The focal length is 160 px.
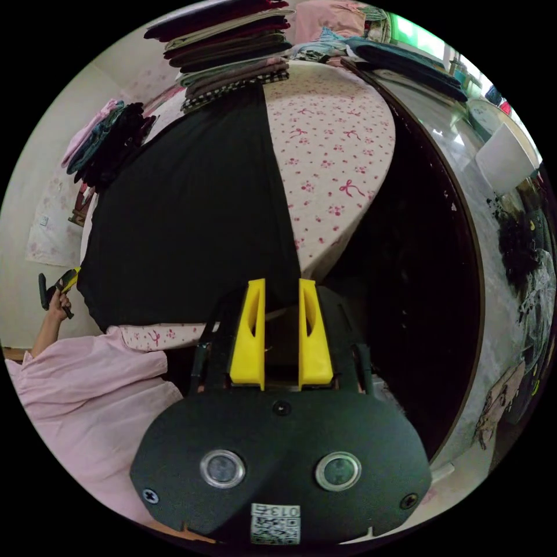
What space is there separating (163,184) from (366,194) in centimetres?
39.9

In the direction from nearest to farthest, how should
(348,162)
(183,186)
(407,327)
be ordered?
(348,162)
(183,186)
(407,327)

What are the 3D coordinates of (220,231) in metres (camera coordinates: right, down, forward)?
(-0.084, -0.075, 0.225)

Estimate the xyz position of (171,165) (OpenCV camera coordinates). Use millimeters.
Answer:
(-250, -276, 273)

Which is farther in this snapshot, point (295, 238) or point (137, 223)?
point (137, 223)

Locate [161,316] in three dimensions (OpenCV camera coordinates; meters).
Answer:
(-0.195, 0.057, 0.229)

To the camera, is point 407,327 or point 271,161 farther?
point 407,327

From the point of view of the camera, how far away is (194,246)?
0.231 meters

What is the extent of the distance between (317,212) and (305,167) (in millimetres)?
82

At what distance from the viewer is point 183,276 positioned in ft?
0.750

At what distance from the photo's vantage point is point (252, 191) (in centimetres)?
22.1

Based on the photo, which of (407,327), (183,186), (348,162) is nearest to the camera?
(348,162)

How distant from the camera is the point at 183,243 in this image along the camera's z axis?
0.774 ft

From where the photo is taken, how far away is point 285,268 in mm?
200

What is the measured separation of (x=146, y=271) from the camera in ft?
0.816

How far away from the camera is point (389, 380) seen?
0.520m

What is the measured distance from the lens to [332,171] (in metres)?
0.198

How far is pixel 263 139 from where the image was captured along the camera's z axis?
22.9 centimetres

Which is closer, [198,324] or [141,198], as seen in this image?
[198,324]

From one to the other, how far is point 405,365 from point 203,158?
828mm

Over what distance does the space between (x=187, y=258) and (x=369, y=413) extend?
0.272m

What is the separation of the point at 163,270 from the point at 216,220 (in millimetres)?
128

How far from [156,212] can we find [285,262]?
0.292m
